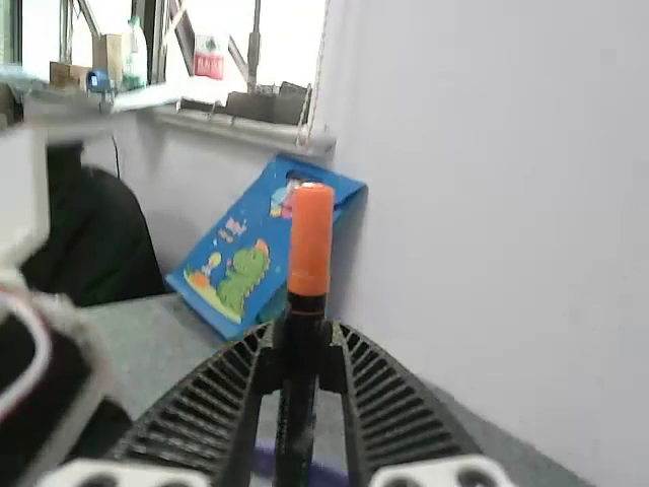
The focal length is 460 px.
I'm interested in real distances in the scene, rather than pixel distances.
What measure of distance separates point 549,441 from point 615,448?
0.201 feet

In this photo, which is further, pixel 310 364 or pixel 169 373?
pixel 169 373

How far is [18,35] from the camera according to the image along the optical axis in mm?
1730

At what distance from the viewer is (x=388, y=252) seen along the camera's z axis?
59.3cm

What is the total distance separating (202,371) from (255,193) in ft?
1.939

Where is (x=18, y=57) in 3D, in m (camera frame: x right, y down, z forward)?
(-1.204, -0.716, 1.740)

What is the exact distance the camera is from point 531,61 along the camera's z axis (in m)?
0.451

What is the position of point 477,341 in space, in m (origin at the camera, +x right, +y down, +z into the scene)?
(0.165, 0.111, 0.525)

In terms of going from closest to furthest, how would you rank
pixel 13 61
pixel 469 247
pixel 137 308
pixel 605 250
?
pixel 605 250 → pixel 469 247 → pixel 137 308 → pixel 13 61

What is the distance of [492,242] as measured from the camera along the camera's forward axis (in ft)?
1.618

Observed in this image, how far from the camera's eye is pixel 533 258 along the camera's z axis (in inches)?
18.30

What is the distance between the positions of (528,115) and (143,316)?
1.703ft

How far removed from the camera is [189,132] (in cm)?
88.6

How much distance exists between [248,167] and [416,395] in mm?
710

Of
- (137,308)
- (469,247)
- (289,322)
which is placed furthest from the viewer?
(137,308)

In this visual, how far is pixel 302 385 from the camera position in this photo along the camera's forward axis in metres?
0.125

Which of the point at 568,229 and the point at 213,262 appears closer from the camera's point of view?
the point at 568,229

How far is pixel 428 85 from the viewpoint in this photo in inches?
20.68

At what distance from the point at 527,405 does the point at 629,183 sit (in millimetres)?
247

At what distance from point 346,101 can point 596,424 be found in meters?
0.470

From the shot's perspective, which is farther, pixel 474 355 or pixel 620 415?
pixel 474 355

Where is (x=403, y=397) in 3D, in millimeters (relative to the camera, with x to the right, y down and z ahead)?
(15, 32, 95)

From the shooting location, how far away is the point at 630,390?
1.384 ft
